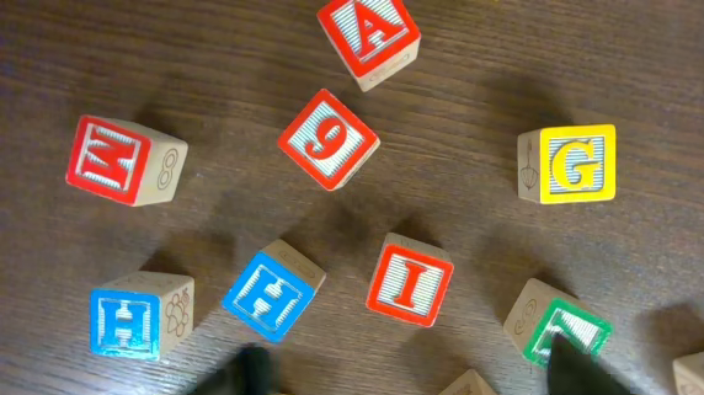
Question: Would 5 centimeters of travel straight ahead put the fingertips short of the yellow-faced cube seen at x=564, y=154? Return a boolean.
Answer: True

Question: Down or up in the picture: which way must the leaf-picture cube seen at x=548, y=313 go to end up at the yellow-faced cube seen at x=564, y=154?
Answer: Up

Question: which way must the leaf-picture cube seen at x=548, y=313 travel sideways to end up centred in the photo?
Answer: Left

Question: What lateral direction should the gripper take to approach the yellow-faced cube seen at x=564, y=154?
Answer: Right

